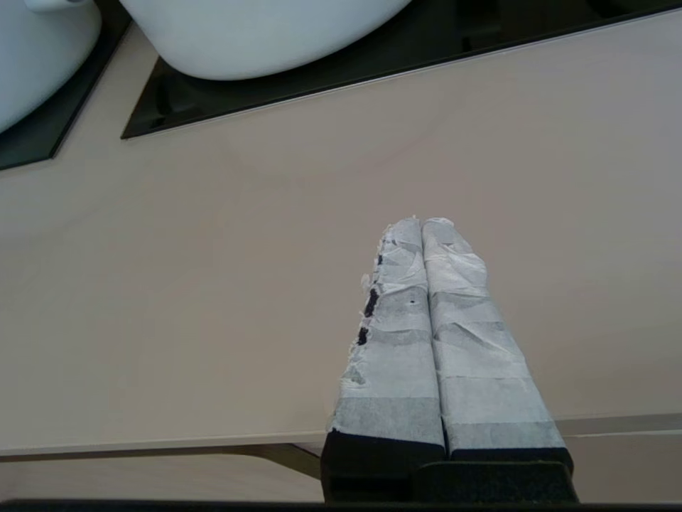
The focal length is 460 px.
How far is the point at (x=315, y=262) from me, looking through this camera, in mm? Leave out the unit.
289
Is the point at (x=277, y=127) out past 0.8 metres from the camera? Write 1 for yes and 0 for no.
0
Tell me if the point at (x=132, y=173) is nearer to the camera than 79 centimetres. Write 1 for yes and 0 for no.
1
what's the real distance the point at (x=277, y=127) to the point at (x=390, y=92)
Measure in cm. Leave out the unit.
9.7
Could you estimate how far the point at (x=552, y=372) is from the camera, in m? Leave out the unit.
0.205
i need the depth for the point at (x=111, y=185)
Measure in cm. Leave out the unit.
41.2
